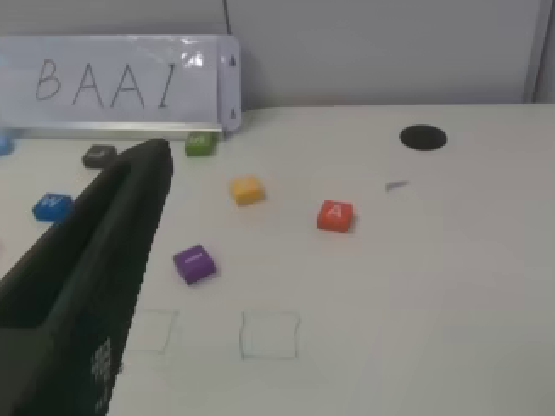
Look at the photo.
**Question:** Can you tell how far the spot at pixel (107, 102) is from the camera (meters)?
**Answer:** 0.729 meters

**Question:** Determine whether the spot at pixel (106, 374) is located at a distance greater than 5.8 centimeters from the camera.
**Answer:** Yes

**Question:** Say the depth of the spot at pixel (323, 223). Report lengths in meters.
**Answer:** 0.561 meters

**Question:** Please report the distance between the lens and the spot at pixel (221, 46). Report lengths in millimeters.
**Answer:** 688 millimeters

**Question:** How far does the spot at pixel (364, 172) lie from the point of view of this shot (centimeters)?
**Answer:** 63.5 centimeters

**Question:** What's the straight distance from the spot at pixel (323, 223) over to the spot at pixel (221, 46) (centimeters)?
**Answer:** 27.7 centimeters

